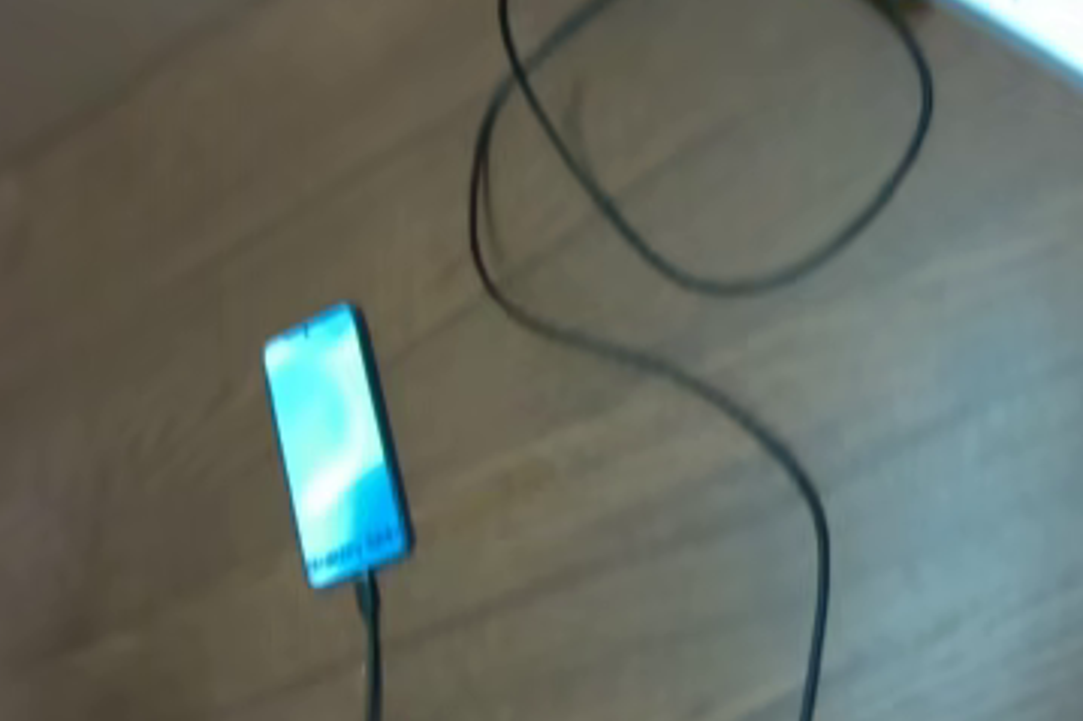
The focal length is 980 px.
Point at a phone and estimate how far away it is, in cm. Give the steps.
Position in the image: (321, 369)
Edge pixels: (307, 324), (363, 571)
Span in pixels = sqrt((363 - 307)^2 + (571 - 324)^2) = 253 px
Physical span: about 15.7 cm
Depth = focal length * physical span / span in pixels = 980 * 15.7 / 253 = 60.8 cm
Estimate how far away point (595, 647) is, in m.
0.511
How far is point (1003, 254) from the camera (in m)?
0.457
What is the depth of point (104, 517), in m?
0.656
